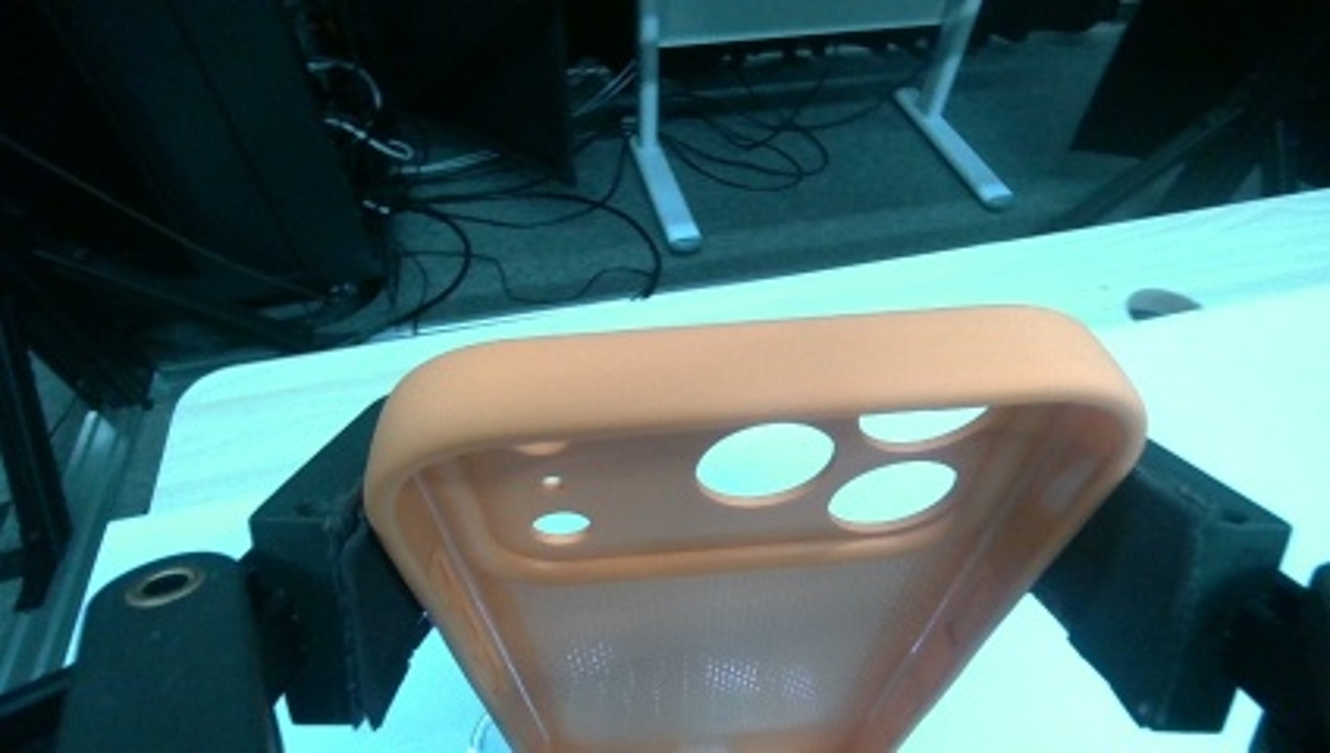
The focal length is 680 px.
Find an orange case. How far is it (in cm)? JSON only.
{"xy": [735, 619], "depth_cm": 9.4}
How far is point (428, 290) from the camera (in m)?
1.320
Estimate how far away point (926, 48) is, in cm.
193.9
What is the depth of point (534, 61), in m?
1.210
